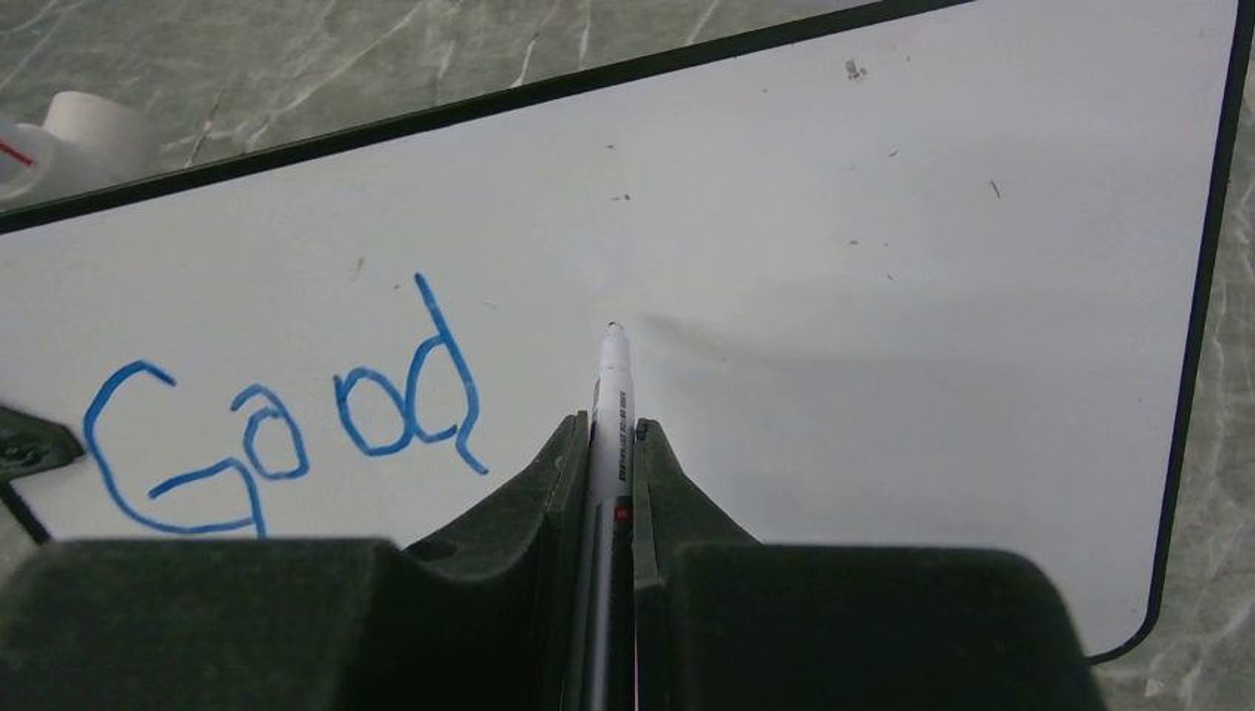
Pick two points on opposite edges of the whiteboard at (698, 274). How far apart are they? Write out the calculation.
Real size ≈ 36.9 cm
Opposite edges: (113, 208), (1186, 329)
Size in pixels = sqrt((1186 - 113)^2 + (329 - 208)^2) = 1080 px
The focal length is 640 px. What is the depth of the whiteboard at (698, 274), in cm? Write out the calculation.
Distance = focal length * real size / size in pixels = 640 * 36.9 / 1080 = 21.9 cm
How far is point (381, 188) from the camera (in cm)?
20.9
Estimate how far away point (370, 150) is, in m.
0.204
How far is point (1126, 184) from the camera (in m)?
0.220
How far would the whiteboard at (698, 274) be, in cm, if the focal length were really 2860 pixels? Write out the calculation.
Distance = focal length * real size / size in pixels = 2860 * 36.9 / 1080 = 97.7 cm
